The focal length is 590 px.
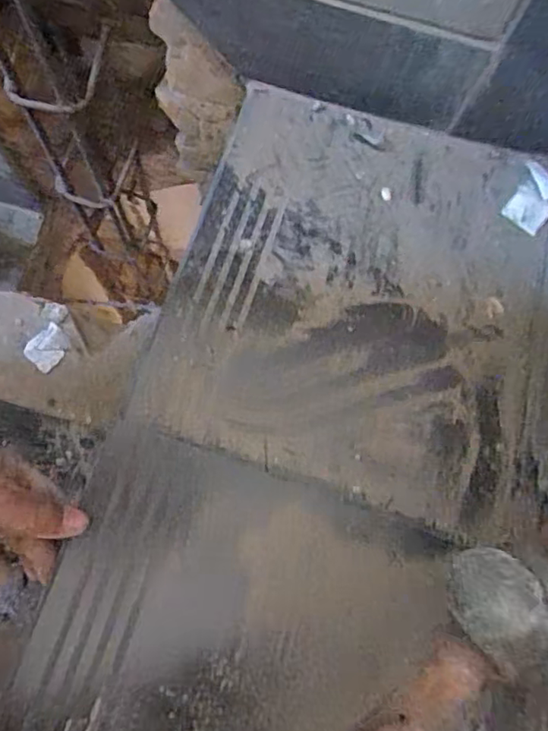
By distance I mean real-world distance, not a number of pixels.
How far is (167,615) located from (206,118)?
45.0cm

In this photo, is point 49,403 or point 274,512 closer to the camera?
point 274,512

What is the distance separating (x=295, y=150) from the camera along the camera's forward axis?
18.16 inches

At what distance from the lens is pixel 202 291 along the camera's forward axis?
0.432m

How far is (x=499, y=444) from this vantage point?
422 mm

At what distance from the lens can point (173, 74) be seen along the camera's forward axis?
0.534m

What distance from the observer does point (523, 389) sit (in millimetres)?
431

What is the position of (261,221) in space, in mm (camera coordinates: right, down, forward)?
(-10, -111, 447)

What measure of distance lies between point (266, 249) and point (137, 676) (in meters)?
0.298

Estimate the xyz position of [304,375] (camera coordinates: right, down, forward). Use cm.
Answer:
(2.2, 0.7, 42.6)

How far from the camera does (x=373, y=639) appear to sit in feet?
1.231

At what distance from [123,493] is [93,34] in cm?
37.1

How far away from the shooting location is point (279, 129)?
0.465 metres

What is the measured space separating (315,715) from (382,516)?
0.402 ft

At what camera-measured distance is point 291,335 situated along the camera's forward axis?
0.433m

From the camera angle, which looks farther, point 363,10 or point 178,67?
point 178,67

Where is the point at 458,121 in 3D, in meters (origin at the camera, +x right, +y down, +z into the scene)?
(0.143, -0.189, 0.453)

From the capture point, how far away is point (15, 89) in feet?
1.722

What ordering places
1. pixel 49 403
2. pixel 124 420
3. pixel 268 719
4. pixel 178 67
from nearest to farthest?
pixel 268 719, pixel 124 420, pixel 178 67, pixel 49 403

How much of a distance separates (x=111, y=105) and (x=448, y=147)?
535 mm

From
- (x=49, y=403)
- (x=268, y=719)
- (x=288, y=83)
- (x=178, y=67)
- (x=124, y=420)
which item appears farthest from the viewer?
(x=49, y=403)

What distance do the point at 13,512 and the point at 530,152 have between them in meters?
0.452

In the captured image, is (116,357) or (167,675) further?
(116,357)
